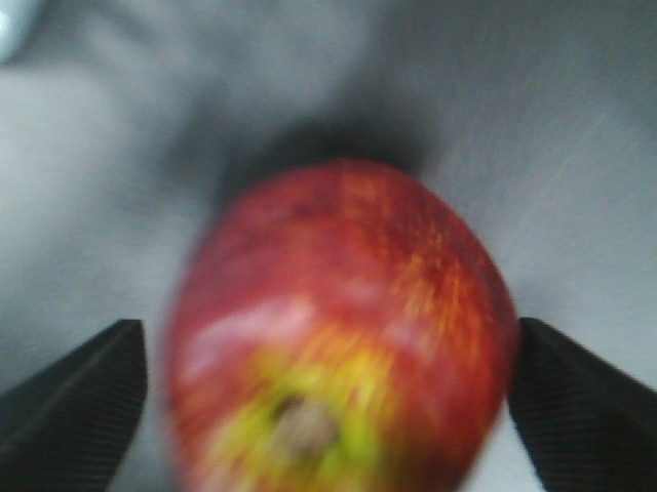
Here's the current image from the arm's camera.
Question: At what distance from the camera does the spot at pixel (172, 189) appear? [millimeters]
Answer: about 164 mm

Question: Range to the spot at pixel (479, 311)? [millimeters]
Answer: about 96 mm

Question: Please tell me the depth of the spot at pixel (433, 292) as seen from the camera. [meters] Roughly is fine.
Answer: about 0.09 m

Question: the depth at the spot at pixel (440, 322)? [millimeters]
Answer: about 91 mm

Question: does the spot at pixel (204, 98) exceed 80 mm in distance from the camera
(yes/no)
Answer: yes

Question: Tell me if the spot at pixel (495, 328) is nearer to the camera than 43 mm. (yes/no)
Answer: no

